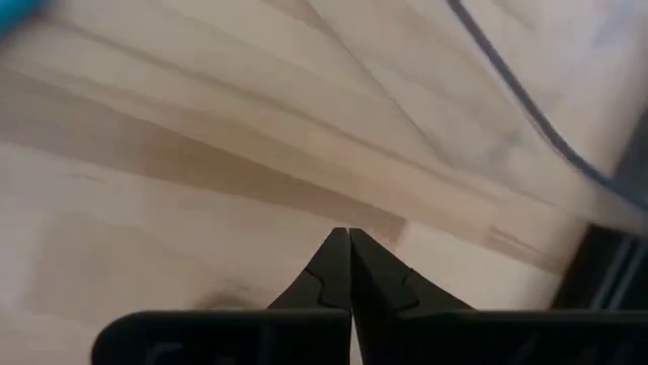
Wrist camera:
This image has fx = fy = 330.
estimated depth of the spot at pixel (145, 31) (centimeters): 13.4
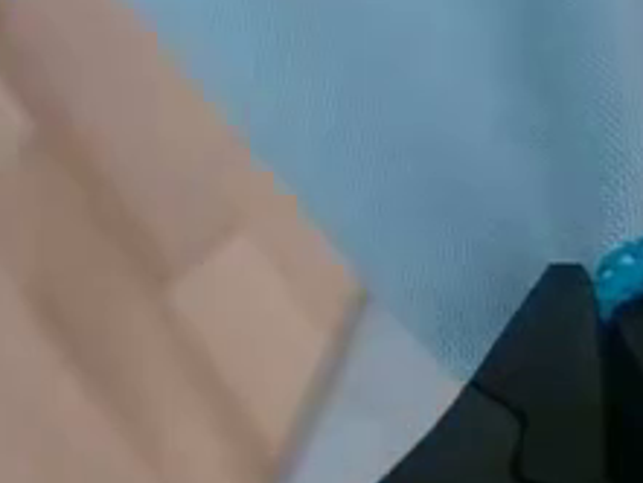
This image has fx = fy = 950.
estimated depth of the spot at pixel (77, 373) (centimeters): 38.0
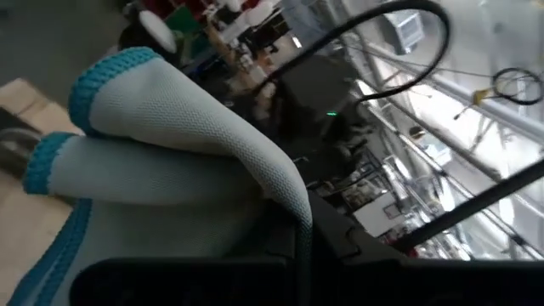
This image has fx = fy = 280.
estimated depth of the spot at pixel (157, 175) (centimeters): 8.6
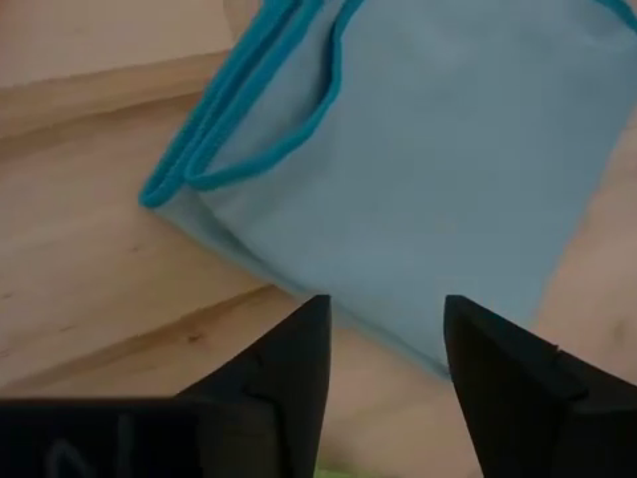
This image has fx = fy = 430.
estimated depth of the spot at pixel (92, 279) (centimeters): 15.7
